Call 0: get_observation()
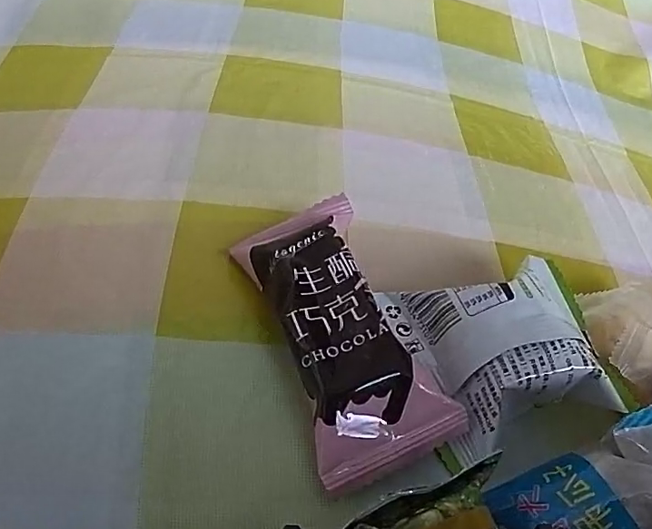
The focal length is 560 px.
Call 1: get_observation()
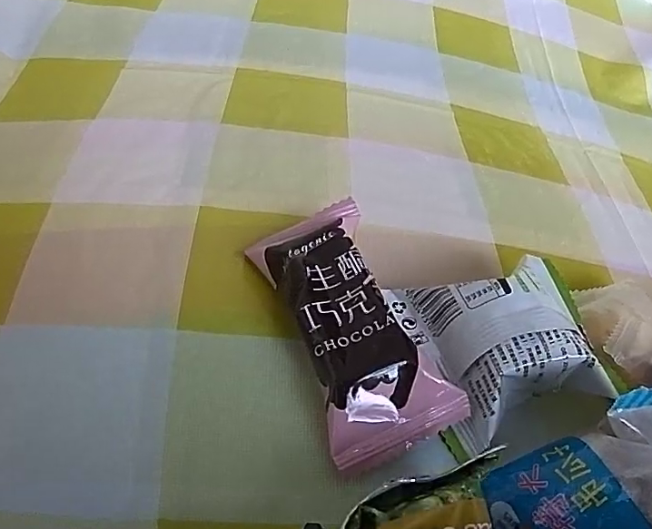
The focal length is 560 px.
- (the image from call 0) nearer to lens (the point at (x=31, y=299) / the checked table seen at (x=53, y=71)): point at (x=31, y=299)
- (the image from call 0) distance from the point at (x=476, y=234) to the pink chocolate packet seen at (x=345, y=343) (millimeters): 93
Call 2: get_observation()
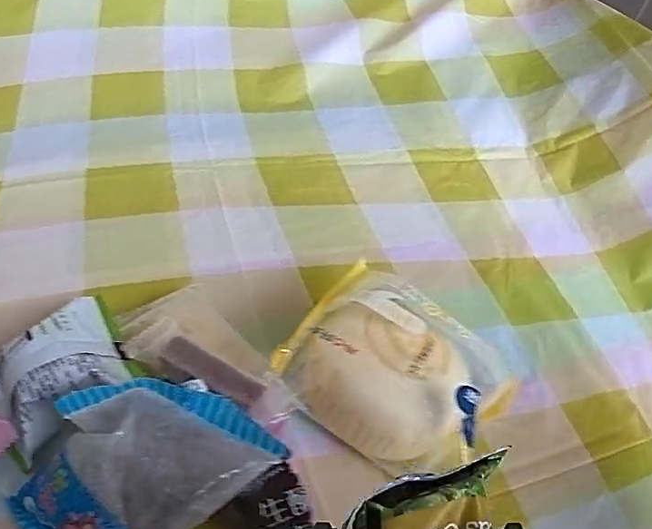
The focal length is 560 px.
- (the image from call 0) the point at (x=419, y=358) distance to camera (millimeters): 151
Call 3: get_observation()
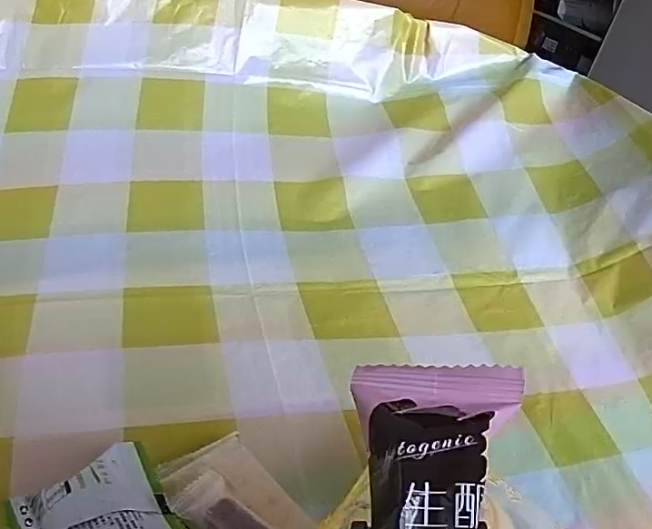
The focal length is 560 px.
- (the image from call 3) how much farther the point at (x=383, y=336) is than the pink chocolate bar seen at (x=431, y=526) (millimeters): 247
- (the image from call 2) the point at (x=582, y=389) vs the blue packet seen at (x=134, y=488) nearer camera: blue packet seen at (x=134, y=488)
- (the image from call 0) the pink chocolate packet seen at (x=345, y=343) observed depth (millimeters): 137
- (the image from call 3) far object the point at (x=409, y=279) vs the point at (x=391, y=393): point at (x=409, y=279)
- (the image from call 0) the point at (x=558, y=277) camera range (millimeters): 176
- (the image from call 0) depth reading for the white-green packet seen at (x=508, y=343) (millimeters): 137
